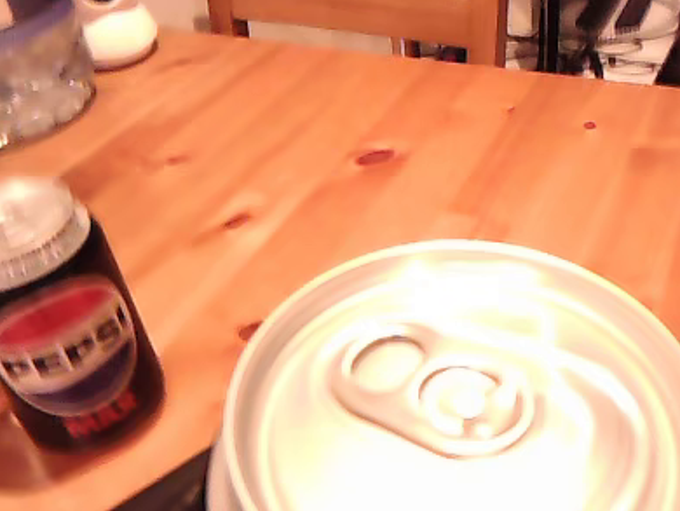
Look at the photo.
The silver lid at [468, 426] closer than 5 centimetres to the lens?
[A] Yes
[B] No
B
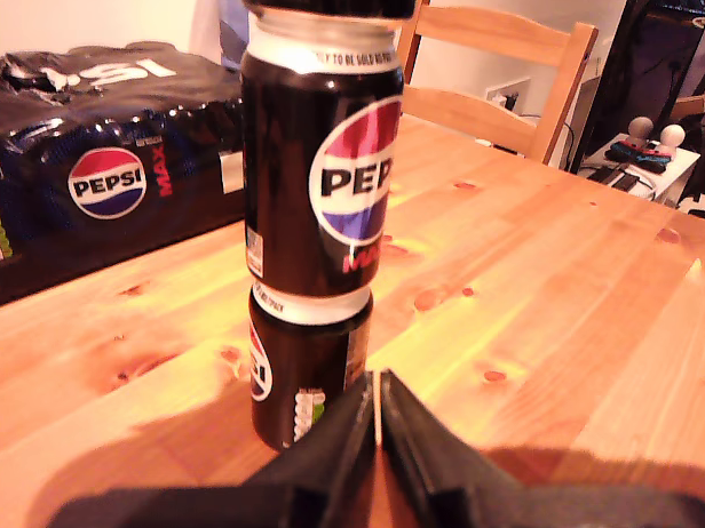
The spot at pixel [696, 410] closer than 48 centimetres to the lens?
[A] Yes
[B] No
A
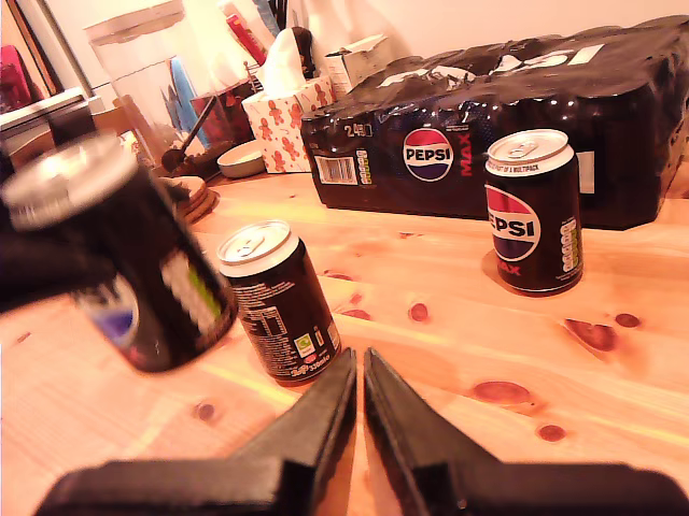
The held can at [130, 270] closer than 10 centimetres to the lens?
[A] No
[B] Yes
A
